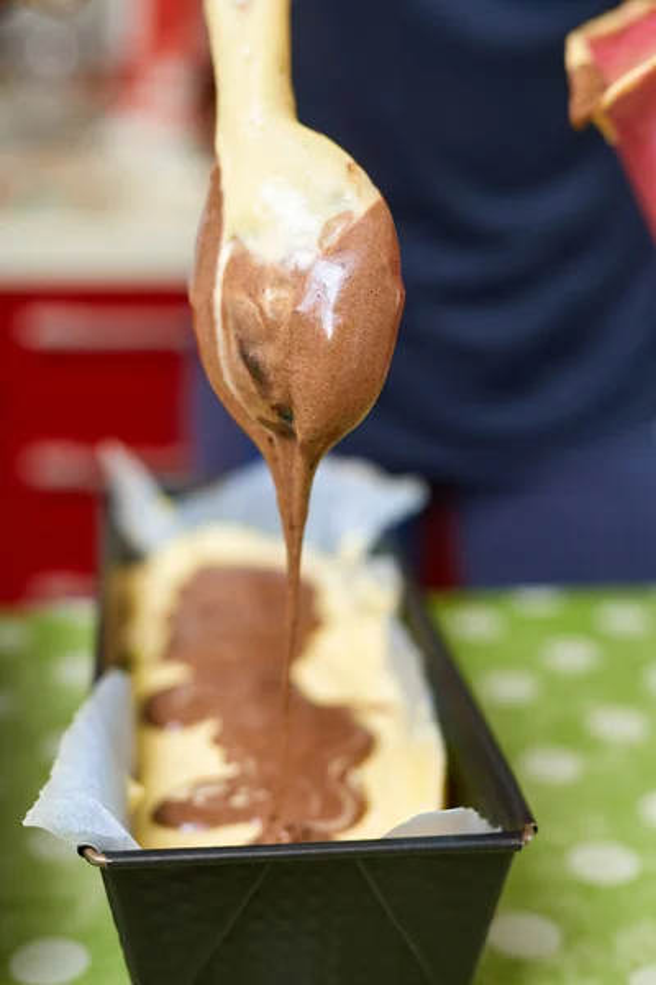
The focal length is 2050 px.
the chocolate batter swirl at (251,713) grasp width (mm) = 55
